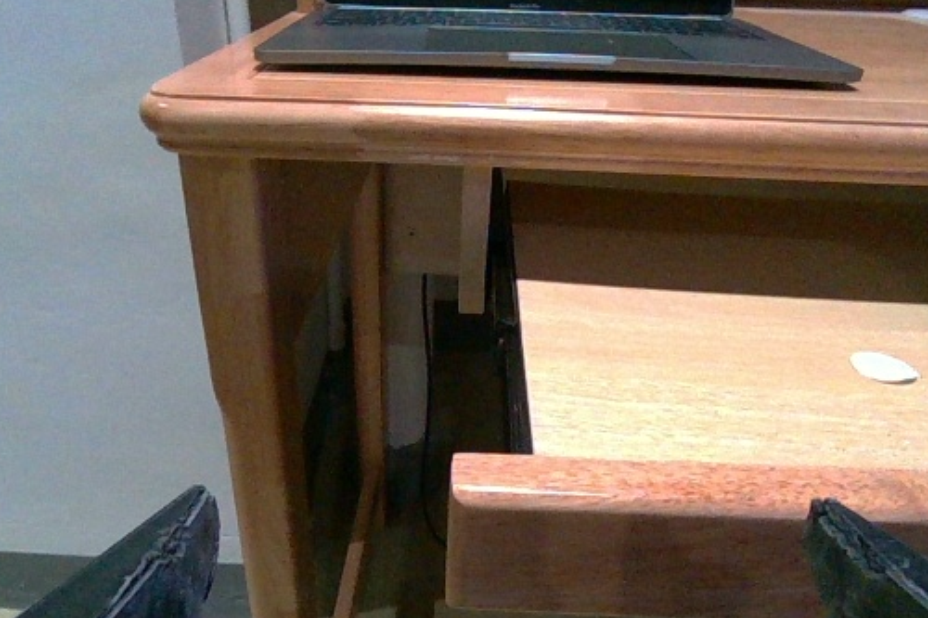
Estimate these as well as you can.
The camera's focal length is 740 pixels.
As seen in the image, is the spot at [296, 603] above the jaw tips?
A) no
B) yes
A
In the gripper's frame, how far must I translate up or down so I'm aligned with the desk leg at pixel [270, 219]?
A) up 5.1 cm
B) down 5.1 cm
B
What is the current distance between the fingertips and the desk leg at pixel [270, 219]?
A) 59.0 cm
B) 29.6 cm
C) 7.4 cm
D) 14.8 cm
B
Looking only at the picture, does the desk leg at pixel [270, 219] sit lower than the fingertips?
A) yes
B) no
B
